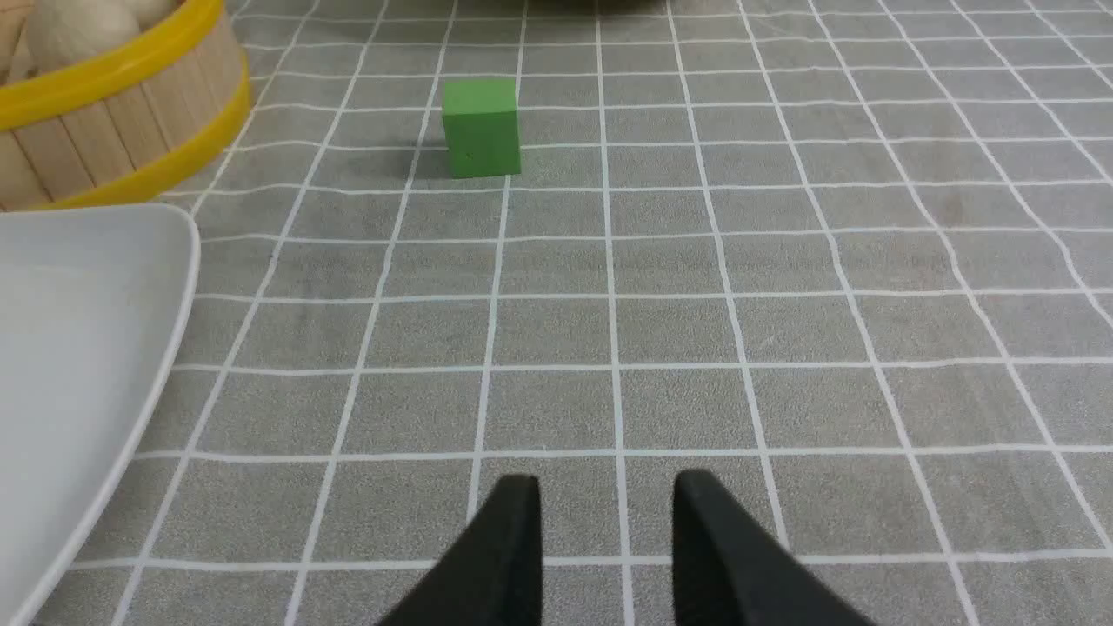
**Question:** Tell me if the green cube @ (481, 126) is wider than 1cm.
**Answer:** Yes.

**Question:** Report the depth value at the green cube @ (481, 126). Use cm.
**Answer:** It's roughly 36cm from the lens.

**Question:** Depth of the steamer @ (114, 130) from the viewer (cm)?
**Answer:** Roughly 34cm.

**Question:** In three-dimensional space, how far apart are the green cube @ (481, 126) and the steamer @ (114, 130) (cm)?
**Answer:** Roughly 16cm.

